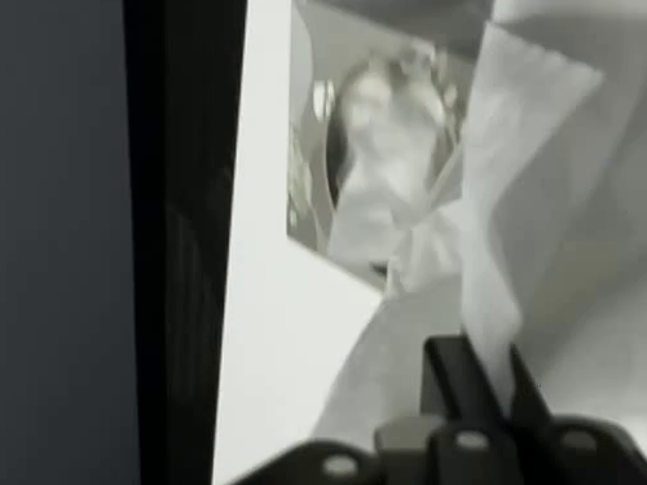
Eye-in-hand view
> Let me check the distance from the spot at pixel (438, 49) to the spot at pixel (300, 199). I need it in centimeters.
Roughly 10.0 cm
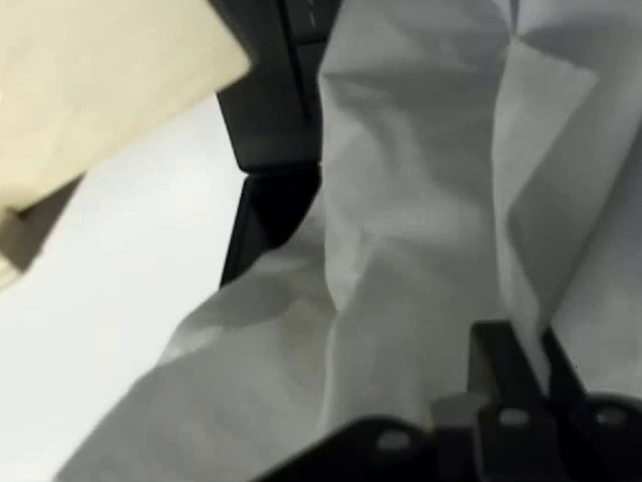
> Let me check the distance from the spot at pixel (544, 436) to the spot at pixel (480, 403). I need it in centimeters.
Roughly 1.9 cm
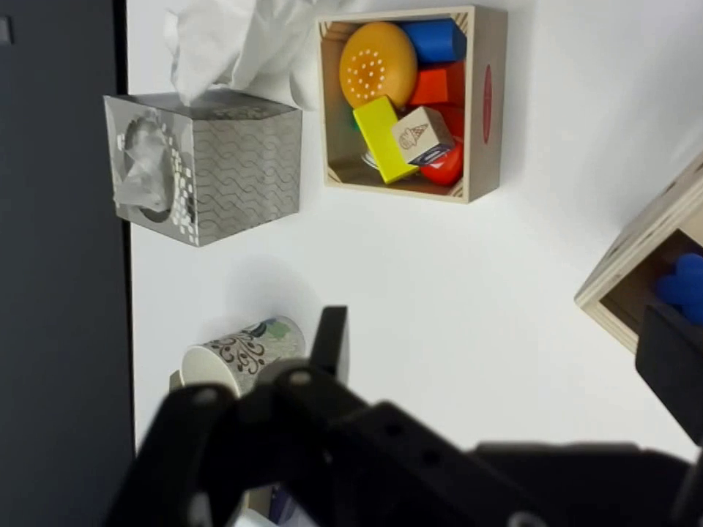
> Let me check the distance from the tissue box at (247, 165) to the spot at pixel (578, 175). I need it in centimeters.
Roughly 27.3 cm
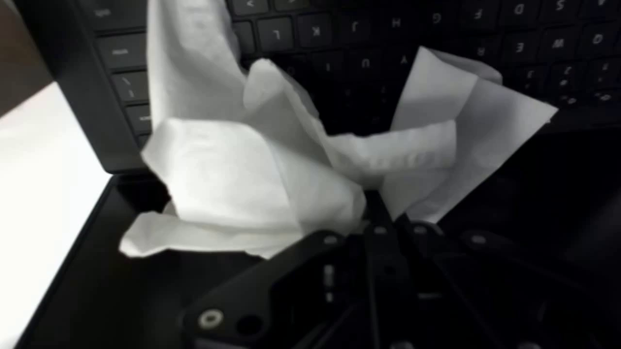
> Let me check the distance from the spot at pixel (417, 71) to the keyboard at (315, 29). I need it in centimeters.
Roughly 5.2 cm
